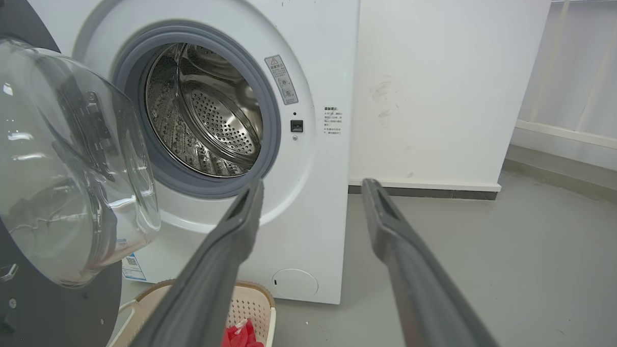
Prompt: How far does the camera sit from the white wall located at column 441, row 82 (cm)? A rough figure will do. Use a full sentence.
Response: The distance from the camera to the white wall located at column 441, row 82 is 92 centimetres.

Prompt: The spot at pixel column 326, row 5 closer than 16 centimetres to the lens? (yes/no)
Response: no

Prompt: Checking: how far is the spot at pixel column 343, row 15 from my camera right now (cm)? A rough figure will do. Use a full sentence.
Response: The range from the camera to the spot at pixel column 343, row 15 is 35 centimetres.

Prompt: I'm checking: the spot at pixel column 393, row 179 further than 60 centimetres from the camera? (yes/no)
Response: yes

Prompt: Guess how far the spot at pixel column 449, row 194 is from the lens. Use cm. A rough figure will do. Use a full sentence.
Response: The spot at pixel column 449, row 194 appears at a camera distance of 110 centimetres.

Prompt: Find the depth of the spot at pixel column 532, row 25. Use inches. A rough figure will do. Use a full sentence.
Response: The camera sees the spot at pixel column 532, row 25 at a depth of 31 inches.

